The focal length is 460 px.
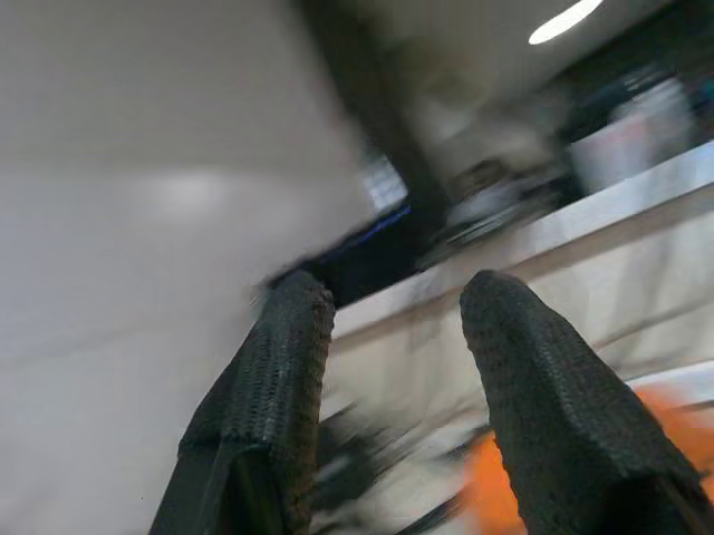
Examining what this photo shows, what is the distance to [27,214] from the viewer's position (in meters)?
0.737

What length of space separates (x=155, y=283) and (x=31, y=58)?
0.467 metres

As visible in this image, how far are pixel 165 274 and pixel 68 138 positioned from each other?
0.982ft

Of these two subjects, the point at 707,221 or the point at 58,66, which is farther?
the point at 58,66

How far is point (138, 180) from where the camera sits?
0.862 m

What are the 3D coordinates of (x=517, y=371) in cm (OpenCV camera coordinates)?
(2.6, 1.7, 7.3)

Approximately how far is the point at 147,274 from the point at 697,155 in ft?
2.653

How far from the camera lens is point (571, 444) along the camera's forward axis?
59 mm

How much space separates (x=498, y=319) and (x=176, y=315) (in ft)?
2.655

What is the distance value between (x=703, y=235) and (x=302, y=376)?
20.76 inches

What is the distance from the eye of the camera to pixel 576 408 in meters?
0.060

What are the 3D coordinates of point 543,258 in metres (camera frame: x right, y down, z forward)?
(0.222, -0.013, 0.534)

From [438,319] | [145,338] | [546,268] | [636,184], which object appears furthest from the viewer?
[145,338]

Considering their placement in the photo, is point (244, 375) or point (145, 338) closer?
point (244, 375)

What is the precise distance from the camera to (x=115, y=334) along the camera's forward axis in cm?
73.7

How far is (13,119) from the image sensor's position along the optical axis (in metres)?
0.757

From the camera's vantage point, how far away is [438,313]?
0.620m

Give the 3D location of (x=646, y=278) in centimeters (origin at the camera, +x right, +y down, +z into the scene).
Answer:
(31.1, 1.0, 48.0)

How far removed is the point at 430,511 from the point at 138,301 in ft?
1.913

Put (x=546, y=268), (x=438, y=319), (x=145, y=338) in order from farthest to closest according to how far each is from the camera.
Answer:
1. (x=145, y=338)
2. (x=438, y=319)
3. (x=546, y=268)

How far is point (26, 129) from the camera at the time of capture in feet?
2.510

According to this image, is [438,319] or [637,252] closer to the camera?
[637,252]

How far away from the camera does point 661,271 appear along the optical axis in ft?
1.551
